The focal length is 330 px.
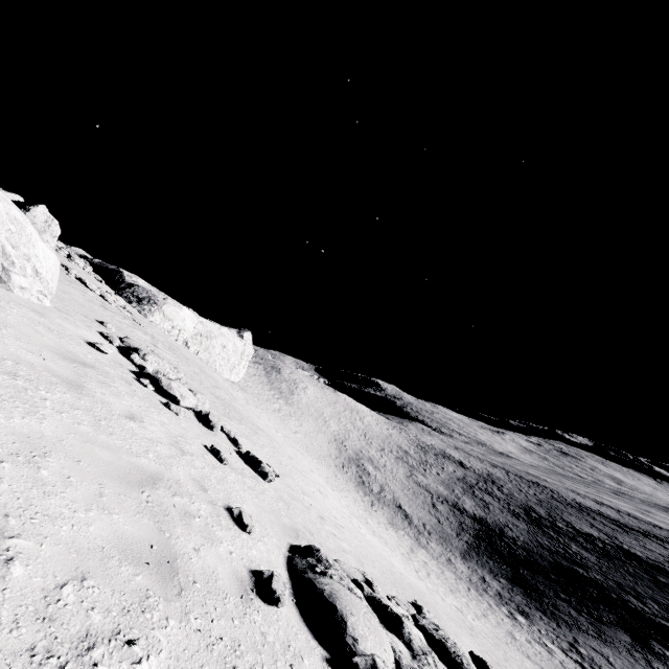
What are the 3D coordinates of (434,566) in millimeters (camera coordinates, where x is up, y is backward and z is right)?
(-23080, -33344, 9951)

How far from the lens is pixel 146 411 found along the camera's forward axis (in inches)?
306

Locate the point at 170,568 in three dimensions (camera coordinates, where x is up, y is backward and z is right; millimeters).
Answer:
(-2438, -3490, -1707)

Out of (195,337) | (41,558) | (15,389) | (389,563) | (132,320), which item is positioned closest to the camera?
(41,558)

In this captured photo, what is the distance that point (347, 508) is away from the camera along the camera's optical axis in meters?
28.0

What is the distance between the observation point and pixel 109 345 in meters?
10.9

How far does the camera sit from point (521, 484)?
77438 millimetres

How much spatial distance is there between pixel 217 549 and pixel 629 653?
142 ft

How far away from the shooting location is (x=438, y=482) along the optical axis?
6162cm

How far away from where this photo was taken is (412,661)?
5.27 meters

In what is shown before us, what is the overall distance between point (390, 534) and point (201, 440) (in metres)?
32.8

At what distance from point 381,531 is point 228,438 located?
2742cm

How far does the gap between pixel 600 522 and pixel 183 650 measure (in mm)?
87384

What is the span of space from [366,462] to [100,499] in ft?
185

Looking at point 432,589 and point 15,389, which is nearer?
point 15,389

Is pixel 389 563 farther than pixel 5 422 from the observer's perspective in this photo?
Yes

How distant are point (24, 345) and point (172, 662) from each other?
6.11m

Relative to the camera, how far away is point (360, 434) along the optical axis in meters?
68.1

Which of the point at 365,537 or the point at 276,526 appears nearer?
the point at 276,526

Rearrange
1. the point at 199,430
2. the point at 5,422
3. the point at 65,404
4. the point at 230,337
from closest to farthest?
the point at 5,422
the point at 65,404
the point at 199,430
the point at 230,337

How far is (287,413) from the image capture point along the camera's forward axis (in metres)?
54.9

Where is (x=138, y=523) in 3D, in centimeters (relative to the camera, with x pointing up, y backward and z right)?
(-213, -377, -221)

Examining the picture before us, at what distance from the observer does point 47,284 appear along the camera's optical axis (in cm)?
1028
